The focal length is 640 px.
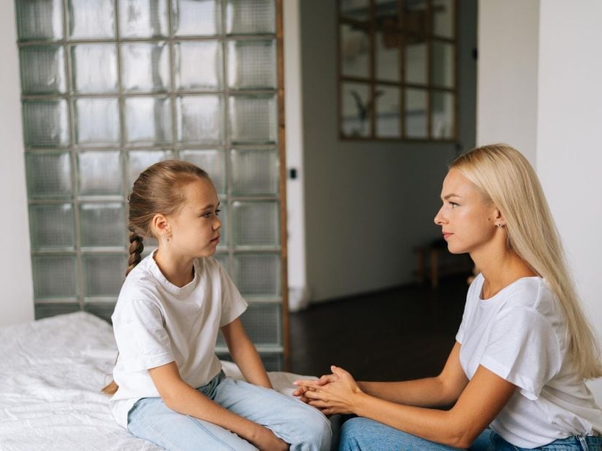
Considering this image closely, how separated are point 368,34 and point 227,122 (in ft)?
8.55

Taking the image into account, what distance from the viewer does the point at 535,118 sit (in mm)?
3390

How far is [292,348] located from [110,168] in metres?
1.44

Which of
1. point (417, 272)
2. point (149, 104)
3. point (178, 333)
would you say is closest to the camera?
point (178, 333)

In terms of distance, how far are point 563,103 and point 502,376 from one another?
1.40 metres

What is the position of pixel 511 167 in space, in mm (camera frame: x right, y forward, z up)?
(430, 1304, 119)

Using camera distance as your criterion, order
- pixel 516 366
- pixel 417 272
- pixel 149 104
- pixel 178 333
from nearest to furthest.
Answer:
pixel 516 366
pixel 178 333
pixel 149 104
pixel 417 272

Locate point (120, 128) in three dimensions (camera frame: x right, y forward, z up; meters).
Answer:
(-0.75, 2.65, 0.41)

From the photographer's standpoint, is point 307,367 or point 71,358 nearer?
point 71,358

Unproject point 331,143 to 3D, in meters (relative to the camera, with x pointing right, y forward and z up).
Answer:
(0.22, 4.66, 0.60)

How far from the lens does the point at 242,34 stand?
2.57 m

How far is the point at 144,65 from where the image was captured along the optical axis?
2.63 m

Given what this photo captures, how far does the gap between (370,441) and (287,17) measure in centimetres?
350

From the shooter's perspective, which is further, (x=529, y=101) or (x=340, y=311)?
(x=340, y=311)

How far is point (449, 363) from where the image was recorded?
1.57m

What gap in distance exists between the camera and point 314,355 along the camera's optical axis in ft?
11.0

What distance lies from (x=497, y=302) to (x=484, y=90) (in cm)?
250

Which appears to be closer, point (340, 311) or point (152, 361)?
point (152, 361)

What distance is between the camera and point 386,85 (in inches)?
200

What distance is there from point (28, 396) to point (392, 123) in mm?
3939

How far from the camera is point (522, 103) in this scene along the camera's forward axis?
11.2ft

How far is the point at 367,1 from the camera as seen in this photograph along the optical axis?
4871 mm

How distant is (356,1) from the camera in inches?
189
